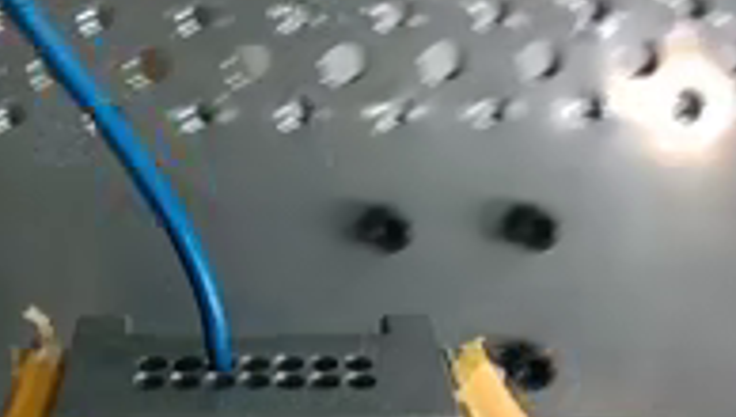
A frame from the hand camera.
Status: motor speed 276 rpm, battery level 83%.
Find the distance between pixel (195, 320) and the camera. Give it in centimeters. Roughly 24.0 cm
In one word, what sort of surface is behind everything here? Panel
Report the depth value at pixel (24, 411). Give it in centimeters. Roughly 11.9 cm
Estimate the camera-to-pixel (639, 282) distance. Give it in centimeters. Roughly 25.0 cm
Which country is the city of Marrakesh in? Marrakesh is in Morocco.
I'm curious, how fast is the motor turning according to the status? The motor speed is 276 rpm.
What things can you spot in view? I can see a blue cable, a dark block with two rows of holes, yellowish-orange pieces on either side of it, a grey panel with dark round spots, and a bright glare.
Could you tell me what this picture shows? It shows a blue cable running into a dark block with two rows of holes, in front of a grey panel with rows of holes or studs and a bright light at the right.
